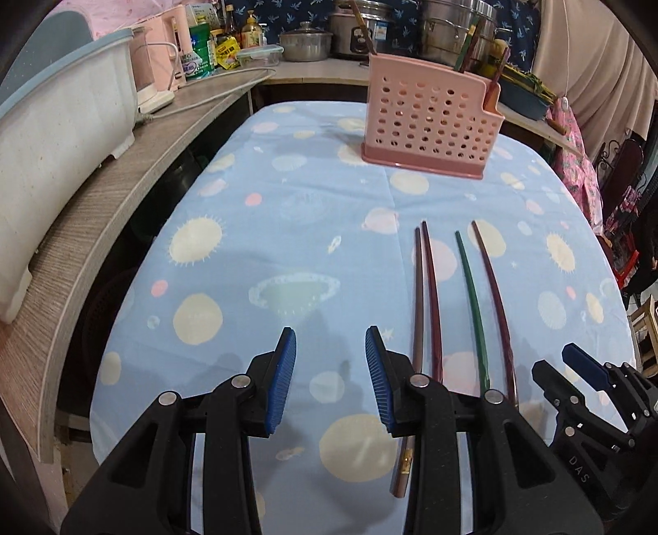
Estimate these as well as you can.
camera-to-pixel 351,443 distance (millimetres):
140
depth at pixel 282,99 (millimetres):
591
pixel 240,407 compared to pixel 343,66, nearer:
pixel 240,407
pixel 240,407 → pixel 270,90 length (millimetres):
734
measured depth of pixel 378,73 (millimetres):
218
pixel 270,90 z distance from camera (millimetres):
558
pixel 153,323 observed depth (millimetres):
183
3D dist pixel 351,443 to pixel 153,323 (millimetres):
191
